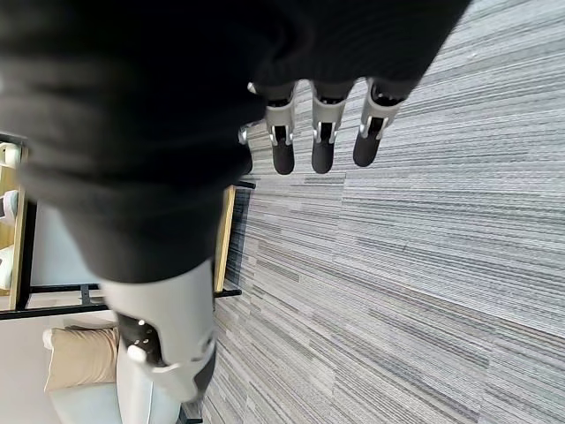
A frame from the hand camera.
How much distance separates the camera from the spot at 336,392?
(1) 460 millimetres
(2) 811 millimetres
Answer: 2
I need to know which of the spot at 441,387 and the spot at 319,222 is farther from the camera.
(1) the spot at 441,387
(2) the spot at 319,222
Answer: 2
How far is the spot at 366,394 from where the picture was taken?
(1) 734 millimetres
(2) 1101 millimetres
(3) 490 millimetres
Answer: 1
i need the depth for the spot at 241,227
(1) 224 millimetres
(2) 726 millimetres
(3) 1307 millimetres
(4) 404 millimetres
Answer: 3
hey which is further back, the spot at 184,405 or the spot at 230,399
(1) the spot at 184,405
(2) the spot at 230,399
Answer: 1
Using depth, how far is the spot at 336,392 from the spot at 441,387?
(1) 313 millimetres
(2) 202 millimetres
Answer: 1
